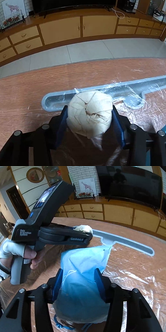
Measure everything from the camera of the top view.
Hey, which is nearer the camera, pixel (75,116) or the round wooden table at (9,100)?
Pixel (75,116)
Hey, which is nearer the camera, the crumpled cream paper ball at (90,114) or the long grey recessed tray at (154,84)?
The crumpled cream paper ball
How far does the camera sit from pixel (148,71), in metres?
Approximately 0.163 metres
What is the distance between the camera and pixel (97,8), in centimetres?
Approximately 122.7 centimetres
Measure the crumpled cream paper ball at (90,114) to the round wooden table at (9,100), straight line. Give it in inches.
Approximately 5.4 inches
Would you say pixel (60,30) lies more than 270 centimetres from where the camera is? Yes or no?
No
